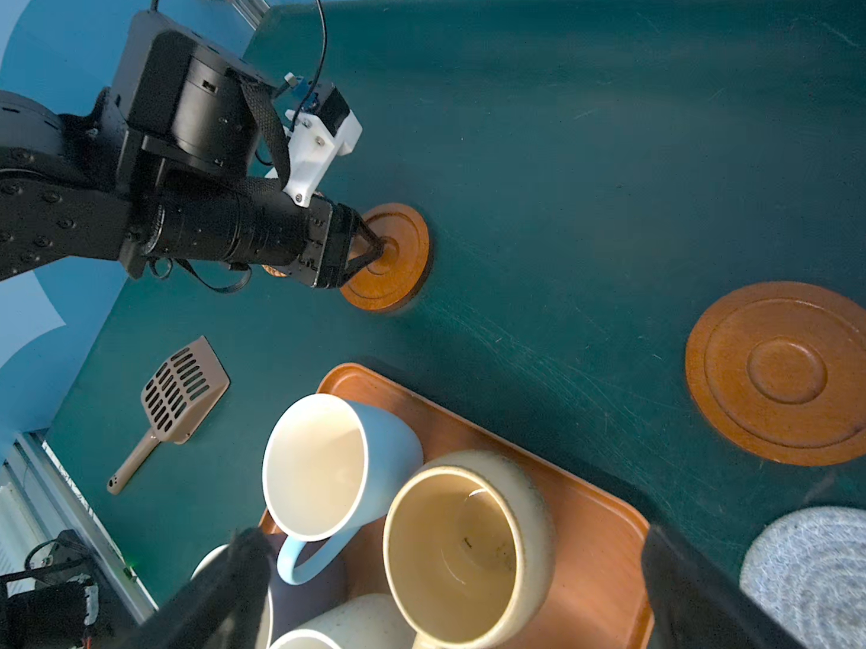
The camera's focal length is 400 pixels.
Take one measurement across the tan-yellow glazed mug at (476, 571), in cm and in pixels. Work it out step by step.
Physical size: about 9.5 cm
Opposite edges: (389, 586), (554, 559)
Apparent size = sqrt((554 - 389)^2 + (586 - 559)^2) = 167 px
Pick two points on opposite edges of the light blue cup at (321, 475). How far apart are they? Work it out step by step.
Physical size: about 8.7 cm
Opposite edges: (276, 424), (364, 524)
Apparent size = sqrt((364 - 276)^2 + (524 - 424)^2) = 133 px
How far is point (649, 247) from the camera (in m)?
0.313
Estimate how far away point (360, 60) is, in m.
0.524
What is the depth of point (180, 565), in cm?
41.0
